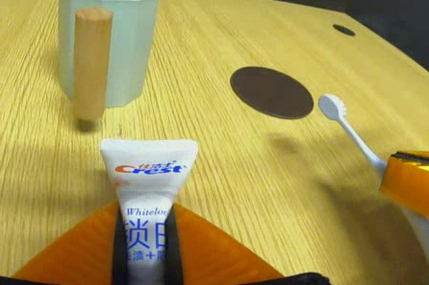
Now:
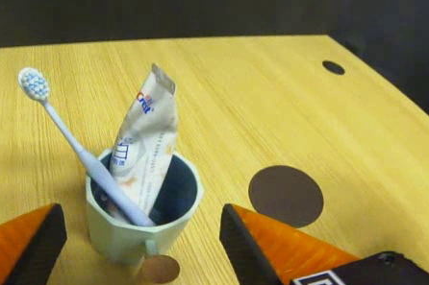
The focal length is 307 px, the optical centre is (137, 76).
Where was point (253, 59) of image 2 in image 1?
[260, 9]
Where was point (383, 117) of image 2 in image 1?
[391, 70]
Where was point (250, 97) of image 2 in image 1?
[249, 27]
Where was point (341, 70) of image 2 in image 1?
[352, 33]
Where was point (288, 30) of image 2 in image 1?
out of view
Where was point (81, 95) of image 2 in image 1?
hidden
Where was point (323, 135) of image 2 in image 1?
[320, 63]
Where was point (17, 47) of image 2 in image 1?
out of view
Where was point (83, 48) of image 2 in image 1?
out of view
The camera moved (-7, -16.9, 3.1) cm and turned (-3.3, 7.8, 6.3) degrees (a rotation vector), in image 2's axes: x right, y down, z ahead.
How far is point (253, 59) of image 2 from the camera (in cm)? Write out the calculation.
Match in image 1: (260, 9)
Lens distortion: too large to triangulate
Depth by eye ≈ 54.2 cm
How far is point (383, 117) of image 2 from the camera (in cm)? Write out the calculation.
Match in image 1: (391, 70)
Lens distortion: too large to triangulate
Depth by eye ≈ 42.9 cm
